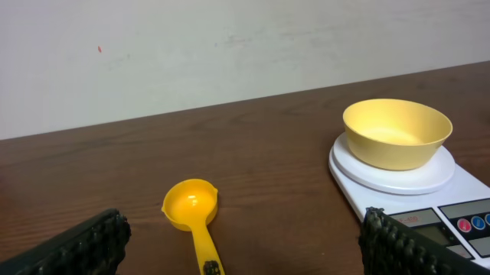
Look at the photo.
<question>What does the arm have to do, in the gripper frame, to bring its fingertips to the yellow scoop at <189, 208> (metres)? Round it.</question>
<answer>Shift 0.07 metres to the left, 0.14 metres down and 0.17 metres forward.</answer>
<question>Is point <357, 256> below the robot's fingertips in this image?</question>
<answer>Yes.</answer>
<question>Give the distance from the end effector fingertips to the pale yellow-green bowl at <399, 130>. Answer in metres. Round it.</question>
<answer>0.33 metres.</answer>
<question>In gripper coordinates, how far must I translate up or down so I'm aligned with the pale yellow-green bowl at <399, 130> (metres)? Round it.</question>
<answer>Shift 0.07 metres down.</answer>
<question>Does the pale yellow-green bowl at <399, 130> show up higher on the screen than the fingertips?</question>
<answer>Yes.</answer>
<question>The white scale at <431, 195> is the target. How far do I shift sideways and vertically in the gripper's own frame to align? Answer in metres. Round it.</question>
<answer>The sideways and vertical offset from the gripper's axis to the white scale at <431, 195> is 0.20 metres to the right and 0.11 metres down.</answer>
